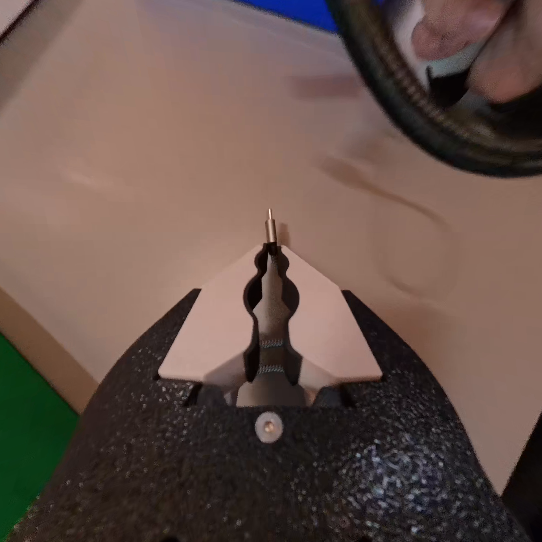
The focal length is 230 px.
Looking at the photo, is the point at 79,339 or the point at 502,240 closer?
the point at 502,240

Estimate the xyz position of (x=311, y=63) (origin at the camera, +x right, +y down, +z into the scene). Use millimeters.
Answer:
(34, -176, 192)

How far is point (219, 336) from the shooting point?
7.6 centimetres

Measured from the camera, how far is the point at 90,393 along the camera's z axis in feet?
0.544

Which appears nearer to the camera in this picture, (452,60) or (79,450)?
(79,450)

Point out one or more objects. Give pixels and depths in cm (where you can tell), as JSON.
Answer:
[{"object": "tan tabletop", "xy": [146, 146], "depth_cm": 19.9}, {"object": "braided cable", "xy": [271, 343]}]

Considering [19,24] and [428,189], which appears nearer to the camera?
[428,189]

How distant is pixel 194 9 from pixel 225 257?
0.250 meters

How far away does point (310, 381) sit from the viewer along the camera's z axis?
0.070m

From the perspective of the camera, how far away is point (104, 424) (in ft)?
0.176

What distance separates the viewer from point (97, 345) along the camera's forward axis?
0.172 metres

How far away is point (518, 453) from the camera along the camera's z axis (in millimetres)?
129

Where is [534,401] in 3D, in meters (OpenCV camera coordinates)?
(0.153, 0.076, 0.132)

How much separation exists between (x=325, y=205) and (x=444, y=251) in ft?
0.282

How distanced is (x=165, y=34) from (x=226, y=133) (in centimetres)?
13.3

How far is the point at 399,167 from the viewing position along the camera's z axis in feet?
0.550

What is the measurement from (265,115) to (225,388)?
205mm

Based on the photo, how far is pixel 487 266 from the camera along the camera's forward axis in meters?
0.148
